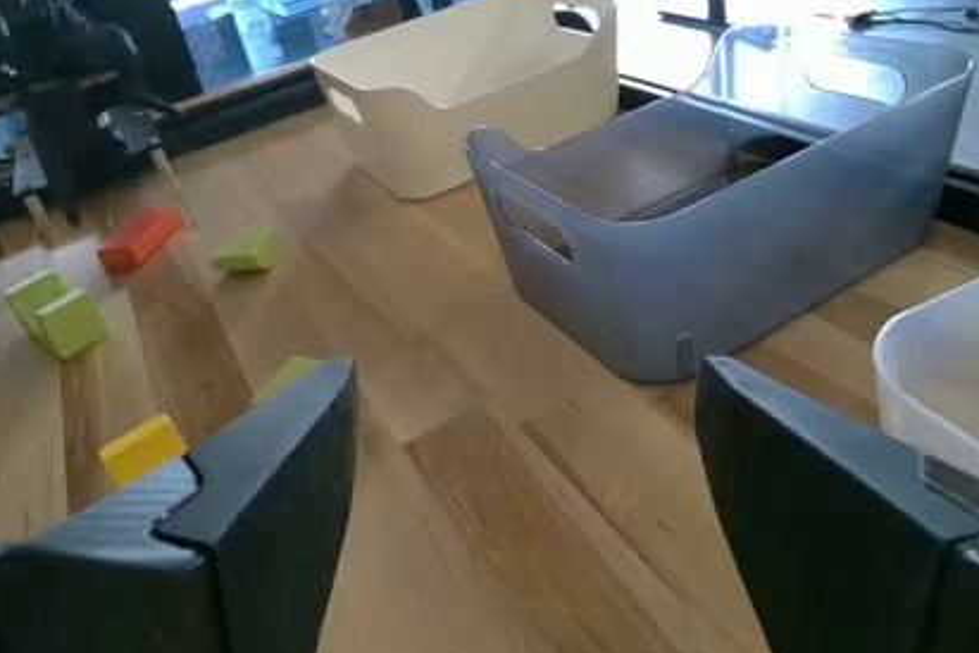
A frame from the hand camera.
Prompt: In the approach direction, what's the distance between the fingertips and the light green block at pixel (75, 327), in inches? Just the number.
Response: 11.7

Prompt: Is the light green block at pixel (75, 327) right of the gripper or left of it?
Response: left

